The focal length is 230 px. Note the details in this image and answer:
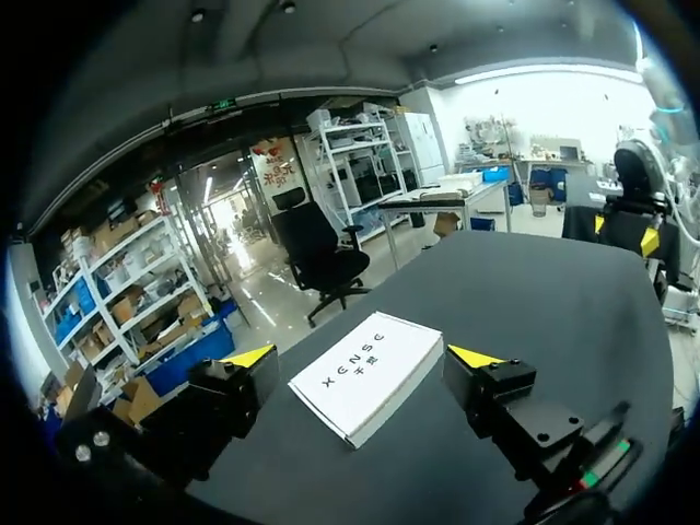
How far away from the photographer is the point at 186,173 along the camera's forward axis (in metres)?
2.252

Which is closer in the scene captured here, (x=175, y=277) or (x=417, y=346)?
(x=417, y=346)

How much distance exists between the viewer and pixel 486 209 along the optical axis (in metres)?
3.148

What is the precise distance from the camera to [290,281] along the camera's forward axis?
289.7 cm

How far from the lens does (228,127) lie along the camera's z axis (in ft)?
7.345

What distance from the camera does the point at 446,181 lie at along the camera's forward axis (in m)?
1.619

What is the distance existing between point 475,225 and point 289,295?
216.0 cm

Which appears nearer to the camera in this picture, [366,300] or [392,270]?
[366,300]

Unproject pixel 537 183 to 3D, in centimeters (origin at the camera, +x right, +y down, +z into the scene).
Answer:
(303.8, -149.6, 287.1)

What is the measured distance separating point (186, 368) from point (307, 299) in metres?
1.441

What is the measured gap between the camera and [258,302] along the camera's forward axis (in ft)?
8.517

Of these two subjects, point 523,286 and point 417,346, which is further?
point 523,286

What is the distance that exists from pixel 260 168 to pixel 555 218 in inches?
160.55

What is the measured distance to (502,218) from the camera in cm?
278.6

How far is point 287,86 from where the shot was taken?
2.249 metres

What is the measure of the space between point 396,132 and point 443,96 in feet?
5.281

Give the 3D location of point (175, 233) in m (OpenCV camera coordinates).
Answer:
(-1.786, -0.358, 1.683)

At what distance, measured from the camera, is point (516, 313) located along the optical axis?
1.119 ft

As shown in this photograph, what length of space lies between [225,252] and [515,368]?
3.592m

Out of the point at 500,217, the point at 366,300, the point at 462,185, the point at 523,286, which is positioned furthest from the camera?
the point at 500,217

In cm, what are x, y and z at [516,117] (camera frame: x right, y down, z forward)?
(288.1, -281.6, 278.8)

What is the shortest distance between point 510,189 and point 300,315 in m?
3.693

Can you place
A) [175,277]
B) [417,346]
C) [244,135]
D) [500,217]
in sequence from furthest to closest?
[500,217] → [244,135] → [175,277] → [417,346]
